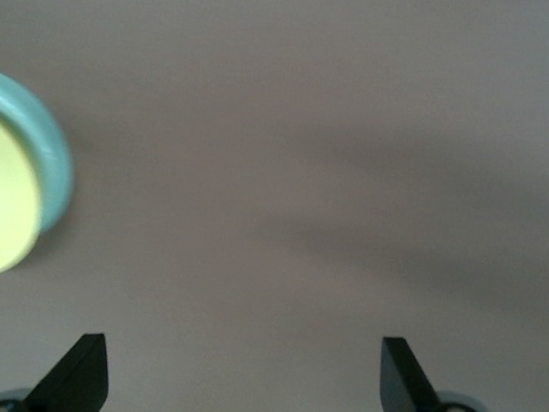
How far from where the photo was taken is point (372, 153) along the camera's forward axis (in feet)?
1.386

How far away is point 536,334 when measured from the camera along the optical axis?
48.3 cm

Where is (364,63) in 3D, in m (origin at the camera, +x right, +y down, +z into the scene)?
(0.077, -0.123, 0.395)

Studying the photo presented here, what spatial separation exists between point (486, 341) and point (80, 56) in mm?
491

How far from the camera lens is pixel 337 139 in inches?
16.56

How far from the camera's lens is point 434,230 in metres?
0.447

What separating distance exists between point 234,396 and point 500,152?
15.28 inches

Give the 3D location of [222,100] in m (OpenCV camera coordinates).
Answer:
(-0.047, -0.095, 0.417)

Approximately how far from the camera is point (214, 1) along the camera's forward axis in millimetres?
386

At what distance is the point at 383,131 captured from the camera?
0.415 m

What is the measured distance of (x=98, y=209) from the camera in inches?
18.52

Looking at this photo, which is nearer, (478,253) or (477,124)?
(477,124)

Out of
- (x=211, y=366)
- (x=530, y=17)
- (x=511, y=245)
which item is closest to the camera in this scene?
(x=530, y=17)

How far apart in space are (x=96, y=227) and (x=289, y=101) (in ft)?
0.771

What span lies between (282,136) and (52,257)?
0.278 meters

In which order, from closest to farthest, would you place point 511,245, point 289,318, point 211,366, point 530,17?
point 530,17, point 511,245, point 289,318, point 211,366

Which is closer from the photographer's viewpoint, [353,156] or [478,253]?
[353,156]

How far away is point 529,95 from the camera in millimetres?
394

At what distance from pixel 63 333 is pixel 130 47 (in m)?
0.327

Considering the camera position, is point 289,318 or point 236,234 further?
point 289,318

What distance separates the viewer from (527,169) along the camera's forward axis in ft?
1.373

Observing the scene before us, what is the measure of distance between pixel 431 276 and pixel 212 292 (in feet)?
0.734

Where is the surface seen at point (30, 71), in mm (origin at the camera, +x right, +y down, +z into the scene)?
(-225, -124, 424)
